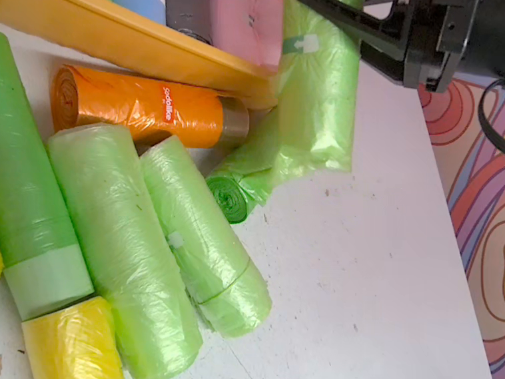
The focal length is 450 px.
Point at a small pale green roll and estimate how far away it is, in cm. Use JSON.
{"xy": [224, 283], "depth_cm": 30.0}
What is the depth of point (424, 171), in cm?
66.2
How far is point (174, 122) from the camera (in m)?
0.315
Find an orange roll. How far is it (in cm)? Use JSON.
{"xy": [158, 108], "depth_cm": 30.4}
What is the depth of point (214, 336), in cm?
33.8
